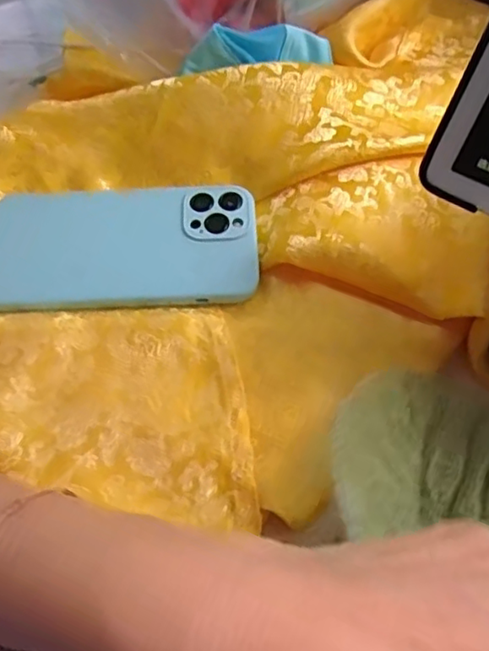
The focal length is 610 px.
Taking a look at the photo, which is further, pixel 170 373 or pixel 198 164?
pixel 198 164

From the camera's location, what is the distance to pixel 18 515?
187 mm

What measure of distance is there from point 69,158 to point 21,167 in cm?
3.1

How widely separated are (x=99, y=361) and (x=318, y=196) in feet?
0.531

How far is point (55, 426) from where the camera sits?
307mm

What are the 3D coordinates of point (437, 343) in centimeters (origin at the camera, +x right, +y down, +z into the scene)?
(10.4, 0.9, 33.3)

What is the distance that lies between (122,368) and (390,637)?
21.5 cm

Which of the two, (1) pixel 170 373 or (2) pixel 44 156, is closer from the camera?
(1) pixel 170 373

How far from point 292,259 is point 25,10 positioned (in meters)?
0.296

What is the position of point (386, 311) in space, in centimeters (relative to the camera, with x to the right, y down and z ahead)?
(7.8, -0.8, 33.8)

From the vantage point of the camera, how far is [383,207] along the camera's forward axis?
0.364 metres

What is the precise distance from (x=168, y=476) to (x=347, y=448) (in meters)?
0.101

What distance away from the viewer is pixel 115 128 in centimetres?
38.8

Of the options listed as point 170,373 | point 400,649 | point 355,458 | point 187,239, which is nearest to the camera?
point 400,649

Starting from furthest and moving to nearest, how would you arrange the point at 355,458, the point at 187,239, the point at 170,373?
the point at 187,239 → the point at 170,373 → the point at 355,458

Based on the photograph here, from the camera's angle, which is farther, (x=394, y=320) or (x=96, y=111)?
(x=96, y=111)

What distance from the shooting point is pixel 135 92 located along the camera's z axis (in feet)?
1.281

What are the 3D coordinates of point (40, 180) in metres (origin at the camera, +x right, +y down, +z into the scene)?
(-0.133, -0.094, 0.387)

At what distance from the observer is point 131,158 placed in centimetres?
38.9

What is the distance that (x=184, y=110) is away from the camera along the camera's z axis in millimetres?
387

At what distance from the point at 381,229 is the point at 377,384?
116mm

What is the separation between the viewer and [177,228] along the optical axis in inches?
14.44

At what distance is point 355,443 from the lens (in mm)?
243
